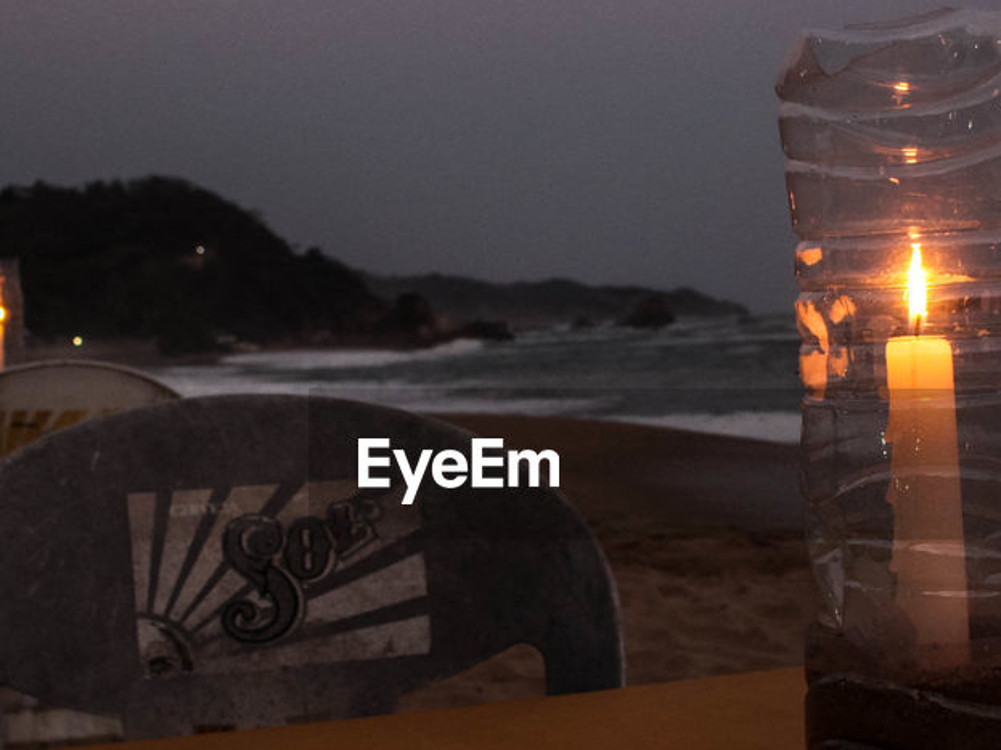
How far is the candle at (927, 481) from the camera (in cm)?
57.0
